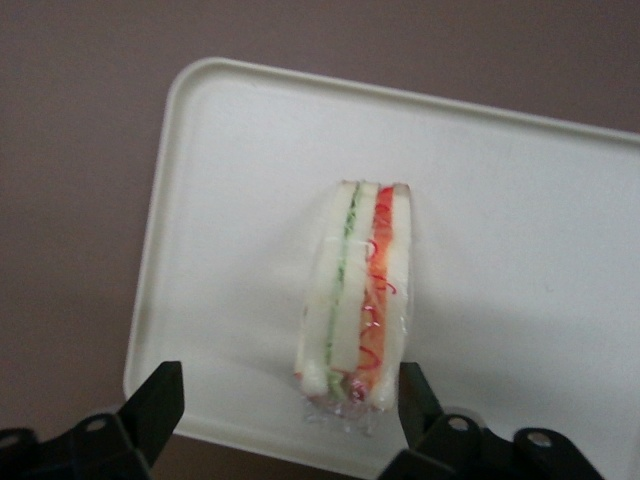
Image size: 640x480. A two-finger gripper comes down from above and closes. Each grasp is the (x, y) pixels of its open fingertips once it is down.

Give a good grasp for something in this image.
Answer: [[289, 281], [428, 302]]

